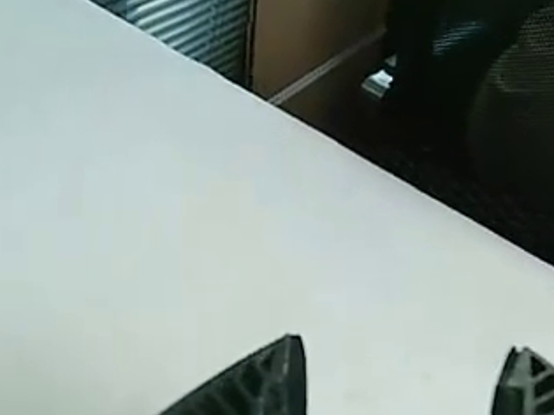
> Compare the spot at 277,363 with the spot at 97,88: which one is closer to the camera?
The spot at 277,363.
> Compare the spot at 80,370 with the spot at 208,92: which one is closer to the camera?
The spot at 80,370.
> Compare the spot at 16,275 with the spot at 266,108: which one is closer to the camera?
The spot at 16,275.
